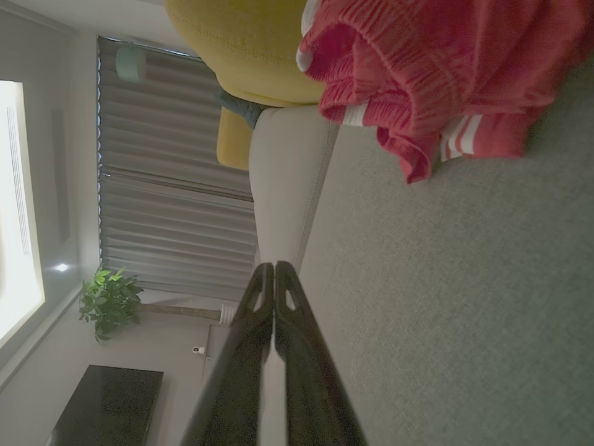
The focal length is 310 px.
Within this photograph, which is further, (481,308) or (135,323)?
(135,323)

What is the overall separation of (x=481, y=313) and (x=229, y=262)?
426.6 centimetres

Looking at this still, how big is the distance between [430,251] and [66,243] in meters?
4.519

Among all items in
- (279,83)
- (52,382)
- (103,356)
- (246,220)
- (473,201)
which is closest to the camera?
(473,201)

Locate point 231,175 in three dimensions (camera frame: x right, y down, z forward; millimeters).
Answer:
(-826, -595, 3849)

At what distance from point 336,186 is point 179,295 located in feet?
14.239

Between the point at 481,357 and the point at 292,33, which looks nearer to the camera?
the point at 481,357

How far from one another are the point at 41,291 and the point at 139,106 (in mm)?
2322

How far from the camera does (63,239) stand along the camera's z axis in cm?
348.1

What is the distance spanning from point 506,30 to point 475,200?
0.082 m

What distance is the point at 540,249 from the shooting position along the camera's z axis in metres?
0.134

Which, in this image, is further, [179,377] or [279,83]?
[179,377]

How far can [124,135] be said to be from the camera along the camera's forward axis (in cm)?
352.2

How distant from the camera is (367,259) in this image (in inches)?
10.09

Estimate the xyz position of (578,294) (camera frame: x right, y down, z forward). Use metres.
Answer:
(0.107, 0.027, 0.119)

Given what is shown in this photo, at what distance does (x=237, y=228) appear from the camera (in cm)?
410.5

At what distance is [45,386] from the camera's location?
8.046ft

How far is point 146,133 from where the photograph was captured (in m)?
3.548

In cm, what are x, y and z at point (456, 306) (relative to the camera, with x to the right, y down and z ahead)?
(8.6, 4.5, 16.8)

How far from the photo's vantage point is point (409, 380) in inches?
7.42

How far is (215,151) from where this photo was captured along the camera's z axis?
12.247ft

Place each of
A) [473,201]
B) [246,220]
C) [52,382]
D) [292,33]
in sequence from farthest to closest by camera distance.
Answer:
[246,220]
[52,382]
[292,33]
[473,201]

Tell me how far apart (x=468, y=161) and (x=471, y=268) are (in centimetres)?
5.9
